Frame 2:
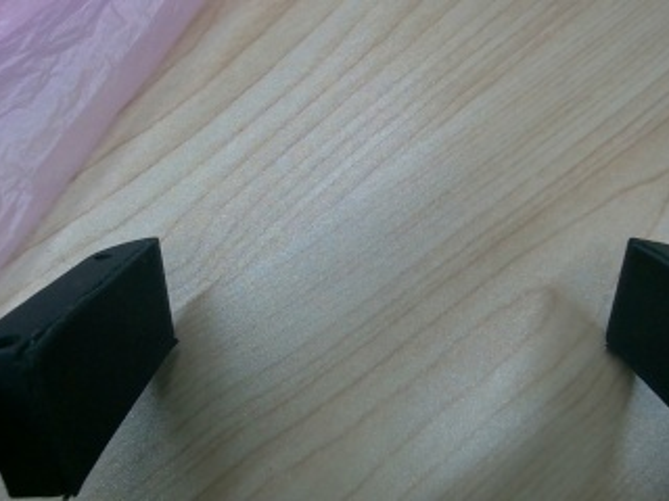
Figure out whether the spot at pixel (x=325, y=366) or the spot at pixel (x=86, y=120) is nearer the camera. the spot at pixel (x=325, y=366)
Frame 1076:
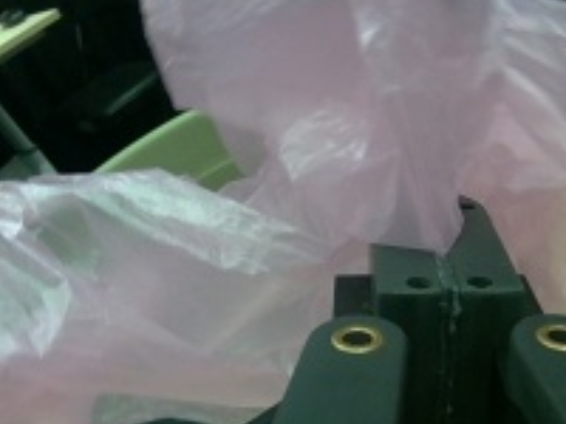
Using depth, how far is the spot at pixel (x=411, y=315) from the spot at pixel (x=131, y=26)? 223.0 cm
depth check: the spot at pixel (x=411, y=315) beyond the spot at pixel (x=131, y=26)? no
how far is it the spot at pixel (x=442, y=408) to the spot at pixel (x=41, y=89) 219.8 cm
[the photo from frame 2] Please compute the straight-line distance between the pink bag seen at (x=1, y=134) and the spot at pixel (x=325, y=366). 10.3 cm
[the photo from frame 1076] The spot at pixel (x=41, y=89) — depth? 209.8 cm
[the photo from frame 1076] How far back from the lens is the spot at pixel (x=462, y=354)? 8.7 cm
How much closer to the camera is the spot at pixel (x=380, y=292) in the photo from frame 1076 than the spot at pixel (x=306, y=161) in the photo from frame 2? 2.4 cm
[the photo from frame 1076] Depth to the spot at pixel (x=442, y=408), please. 8.9 cm
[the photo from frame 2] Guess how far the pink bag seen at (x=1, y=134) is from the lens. 11.9 cm
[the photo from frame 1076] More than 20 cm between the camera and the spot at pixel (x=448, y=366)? no
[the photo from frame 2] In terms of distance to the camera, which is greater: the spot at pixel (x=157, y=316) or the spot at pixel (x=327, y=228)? the spot at pixel (x=327, y=228)
